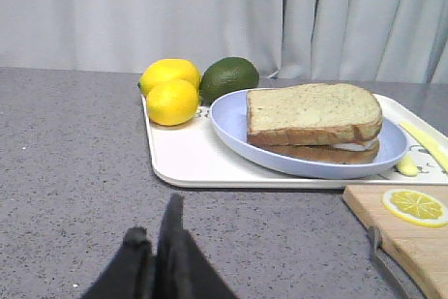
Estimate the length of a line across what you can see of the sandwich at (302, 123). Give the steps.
True span ≈ 13.8 cm
Edge pixels: (247, 123), (381, 123)
Span in the image = 381 - 247 = 134 px
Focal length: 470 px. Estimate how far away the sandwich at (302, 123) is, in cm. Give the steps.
Distance from the camera = focal length × true span / span in the image = 470 × 13.8 / 134 = 48.4 cm
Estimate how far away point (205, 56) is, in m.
0.791
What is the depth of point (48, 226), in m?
0.402
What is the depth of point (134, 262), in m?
0.101
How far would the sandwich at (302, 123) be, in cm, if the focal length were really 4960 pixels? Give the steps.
Distance from the camera = focal length × true span / span in the image = 4960 × 13.8 / 134 = 510.8 cm
